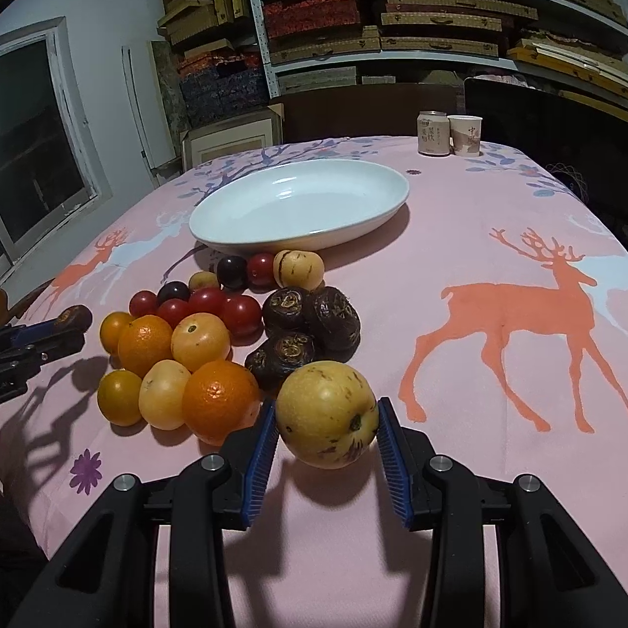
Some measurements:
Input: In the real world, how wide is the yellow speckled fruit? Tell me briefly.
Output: Close to 39 millimeters.
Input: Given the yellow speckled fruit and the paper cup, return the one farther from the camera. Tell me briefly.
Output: The paper cup is further.
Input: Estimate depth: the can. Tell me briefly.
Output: I'd say 468 millimeters.
